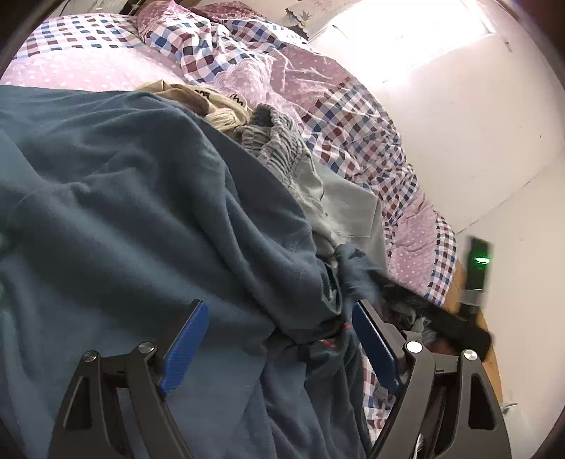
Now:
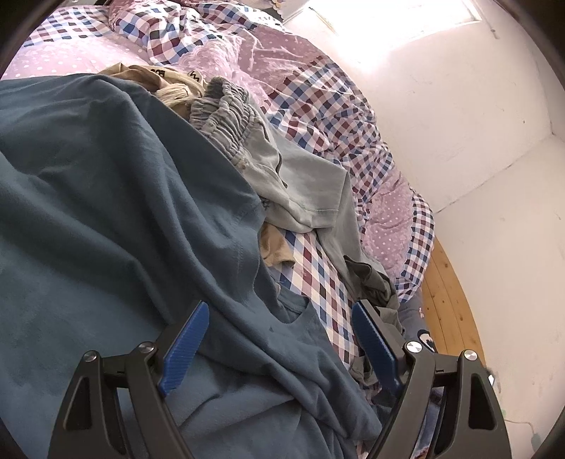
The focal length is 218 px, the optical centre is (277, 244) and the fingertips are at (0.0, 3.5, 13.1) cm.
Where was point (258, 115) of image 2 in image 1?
[305, 146]
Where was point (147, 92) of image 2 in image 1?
[199, 119]
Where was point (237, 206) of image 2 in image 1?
[294, 231]
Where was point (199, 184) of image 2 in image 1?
[258, 209]
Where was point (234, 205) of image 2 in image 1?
[291, 229]
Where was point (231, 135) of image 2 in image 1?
[282, 167]
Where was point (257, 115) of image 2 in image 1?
[304, 147]
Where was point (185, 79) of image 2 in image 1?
[230, 103]
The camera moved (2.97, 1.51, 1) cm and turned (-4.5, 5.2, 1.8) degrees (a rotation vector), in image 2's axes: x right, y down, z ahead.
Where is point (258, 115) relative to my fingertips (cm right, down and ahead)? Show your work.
In image 1: (305, 146)
Lens distortion: too large to triangulate
Estimated depth ≈ 22.3 cm
Right of the camera ≈ -2.2 cm
Down from the camera ≈ -15.2 cm
Offset = (right, down, depth) - fingertips = (-2.2, -15.2, 22.3) - (0.0, 3.5, 13.1) = (-2.2, -18.7, 9.2) cm
Is that point where the fingertips would close? no
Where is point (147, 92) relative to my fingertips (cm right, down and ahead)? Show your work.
In image 1: (199, 119)
Lens distortion: too large to triangulate
Estimated depth ≈ 13.2 cm
Right of the camera ≈ -11.6 cm
Down from the camera ≈ -13.6 cm
Offset = (right, down, depth) - fingertips = (-11.6, -13.6, 13.2) - (0.0, 3.5, 13.1) = (-11.6, -17.1, 0.1) cm
Is that point where the fingertips would close? no
